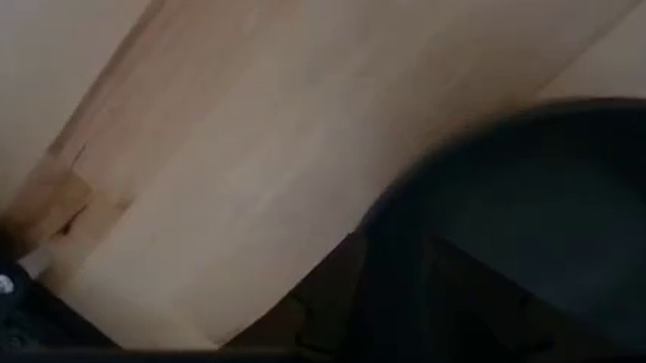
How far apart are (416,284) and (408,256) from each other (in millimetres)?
12

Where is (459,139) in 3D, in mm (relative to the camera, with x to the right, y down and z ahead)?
(52, -16, 181)

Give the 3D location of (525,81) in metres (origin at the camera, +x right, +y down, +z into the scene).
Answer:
(0.080, -0.039, 0.185)

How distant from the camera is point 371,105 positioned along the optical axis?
200 mm

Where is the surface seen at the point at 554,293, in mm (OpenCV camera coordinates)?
(98, 47, 198)

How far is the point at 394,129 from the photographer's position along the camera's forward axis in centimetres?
20.1

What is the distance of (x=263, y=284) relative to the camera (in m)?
0.242

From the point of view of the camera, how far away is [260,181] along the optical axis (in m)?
0.221

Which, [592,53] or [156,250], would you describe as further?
[156,250]

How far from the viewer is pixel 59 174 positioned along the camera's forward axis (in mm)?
239

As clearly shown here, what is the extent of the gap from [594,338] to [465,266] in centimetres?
2.6

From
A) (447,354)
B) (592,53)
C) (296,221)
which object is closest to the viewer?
(447,354)

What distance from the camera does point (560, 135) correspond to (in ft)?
0.572

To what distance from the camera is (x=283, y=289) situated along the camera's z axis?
0.240m

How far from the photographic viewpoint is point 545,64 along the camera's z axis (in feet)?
0.595

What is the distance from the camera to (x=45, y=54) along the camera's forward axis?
21.7 cm

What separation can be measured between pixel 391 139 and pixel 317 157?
0.108ft

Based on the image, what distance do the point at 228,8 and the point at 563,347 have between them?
17.9cm

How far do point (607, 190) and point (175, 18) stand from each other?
7.30 inches

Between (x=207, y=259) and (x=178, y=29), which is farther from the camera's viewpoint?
(x=207, y=259)

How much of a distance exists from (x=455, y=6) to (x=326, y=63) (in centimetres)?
5.5

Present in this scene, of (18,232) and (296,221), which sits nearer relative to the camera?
(296,221)

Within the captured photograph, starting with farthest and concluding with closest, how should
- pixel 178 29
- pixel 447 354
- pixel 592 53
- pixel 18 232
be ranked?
pixel 18 232, pixel 178 29, pixel 592 53, pixel 447 354
